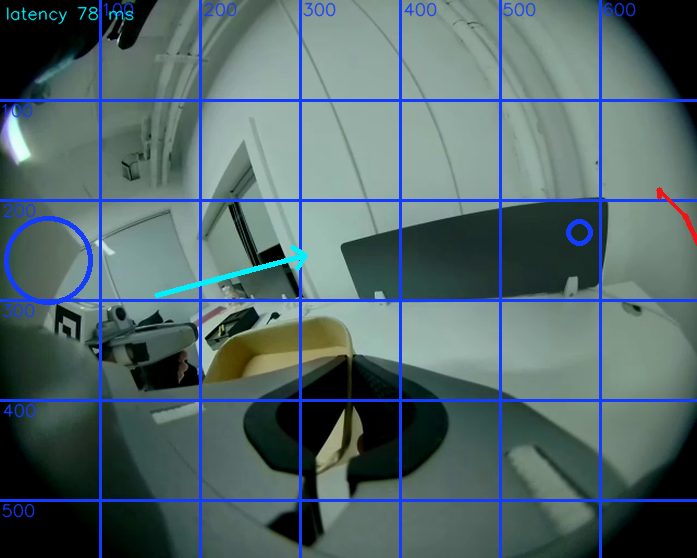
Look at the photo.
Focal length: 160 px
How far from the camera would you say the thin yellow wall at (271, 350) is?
~17.4cm
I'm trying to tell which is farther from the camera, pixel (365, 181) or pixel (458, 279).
pixel (365, 181)
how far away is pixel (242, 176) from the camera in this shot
~108.6cm
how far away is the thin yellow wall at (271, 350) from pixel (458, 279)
~47.3cm
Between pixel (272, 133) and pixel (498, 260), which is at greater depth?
pixel (272, 133)
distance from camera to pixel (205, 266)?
~202.4cm
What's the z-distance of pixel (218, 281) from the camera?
~215.9cm
